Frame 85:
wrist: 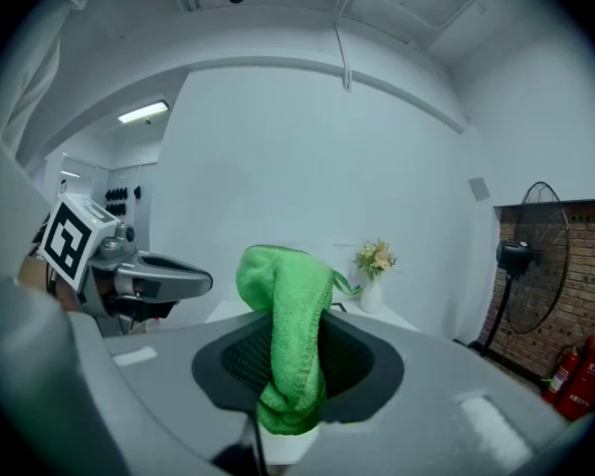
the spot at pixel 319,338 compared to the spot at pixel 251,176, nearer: spot at pixel 319,338
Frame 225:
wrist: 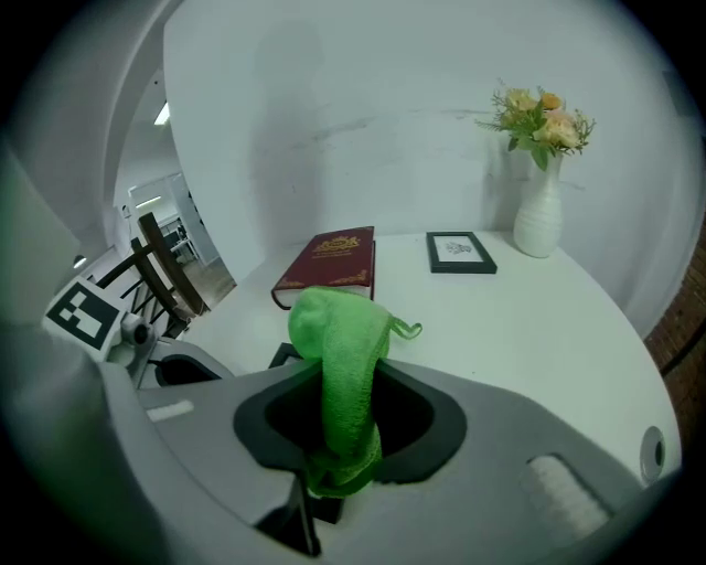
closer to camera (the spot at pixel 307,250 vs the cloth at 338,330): cloth at 338,330
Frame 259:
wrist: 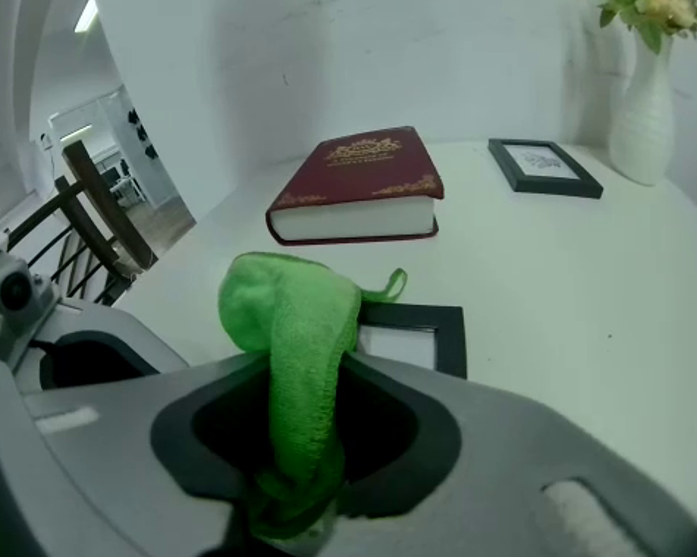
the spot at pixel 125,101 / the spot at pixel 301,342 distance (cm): 506.6
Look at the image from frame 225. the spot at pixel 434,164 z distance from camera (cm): 31.2
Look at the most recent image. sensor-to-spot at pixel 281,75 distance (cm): 29.7
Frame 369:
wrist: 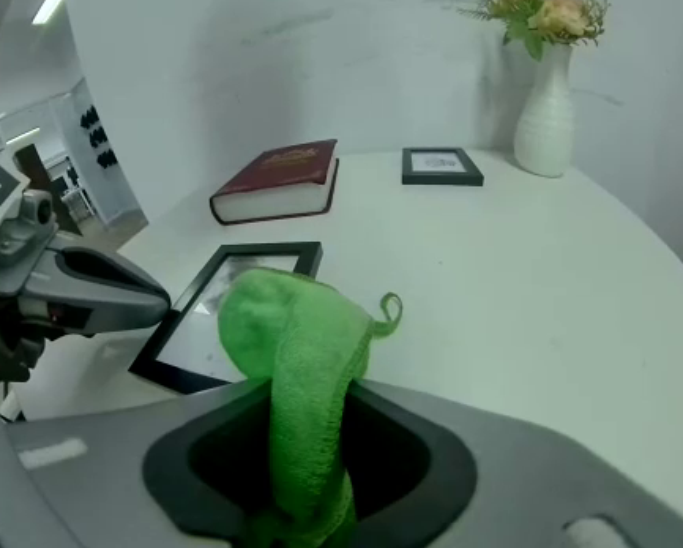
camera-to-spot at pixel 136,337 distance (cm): 16.4
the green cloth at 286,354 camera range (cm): 9.6
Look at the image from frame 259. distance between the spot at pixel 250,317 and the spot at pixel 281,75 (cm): 44.2
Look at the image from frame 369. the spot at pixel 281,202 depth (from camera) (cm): 28.0
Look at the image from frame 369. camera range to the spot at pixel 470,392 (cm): 11.6
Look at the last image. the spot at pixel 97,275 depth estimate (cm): 13.6
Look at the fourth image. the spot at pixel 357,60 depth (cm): 35.4
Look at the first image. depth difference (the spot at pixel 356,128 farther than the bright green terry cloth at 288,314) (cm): 60.1
